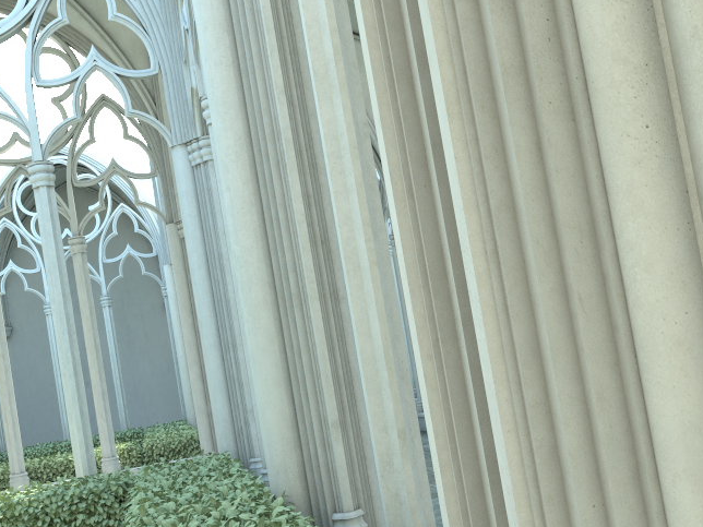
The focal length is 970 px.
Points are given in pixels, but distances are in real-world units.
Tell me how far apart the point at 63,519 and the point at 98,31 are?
25.5 feet

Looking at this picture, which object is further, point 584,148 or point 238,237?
point 238,237

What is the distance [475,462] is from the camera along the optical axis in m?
1.95

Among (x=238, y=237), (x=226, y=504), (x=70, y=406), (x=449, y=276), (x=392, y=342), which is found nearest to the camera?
(x=449, y=276)

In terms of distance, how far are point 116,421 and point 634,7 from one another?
2601cm

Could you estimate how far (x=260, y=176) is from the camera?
5346mm

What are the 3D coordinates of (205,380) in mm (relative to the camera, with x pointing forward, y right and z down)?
(14204, -2149, 1723)

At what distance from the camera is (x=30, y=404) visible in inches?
1014

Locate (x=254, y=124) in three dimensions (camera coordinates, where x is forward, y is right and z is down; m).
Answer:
(5.38, -0.53, -0.76)

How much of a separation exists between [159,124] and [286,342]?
5.35 meters

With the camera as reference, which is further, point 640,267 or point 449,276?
point 449,276

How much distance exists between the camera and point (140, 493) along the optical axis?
637 cm

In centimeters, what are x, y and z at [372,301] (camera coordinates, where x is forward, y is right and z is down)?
(375, 8, 15)

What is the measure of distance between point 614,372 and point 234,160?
4068 millimetres

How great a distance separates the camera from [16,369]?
25.8m

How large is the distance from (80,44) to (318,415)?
1104cm

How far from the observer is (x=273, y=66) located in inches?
207

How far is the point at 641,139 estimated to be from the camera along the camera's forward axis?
1477 mm

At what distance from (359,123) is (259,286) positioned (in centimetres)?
166

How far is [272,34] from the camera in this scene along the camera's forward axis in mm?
5286

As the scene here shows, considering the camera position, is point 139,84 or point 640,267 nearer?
point 640,267

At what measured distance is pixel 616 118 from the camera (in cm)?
149

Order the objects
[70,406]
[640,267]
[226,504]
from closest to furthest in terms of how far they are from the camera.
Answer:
[640,267], [226,504], [70,406]
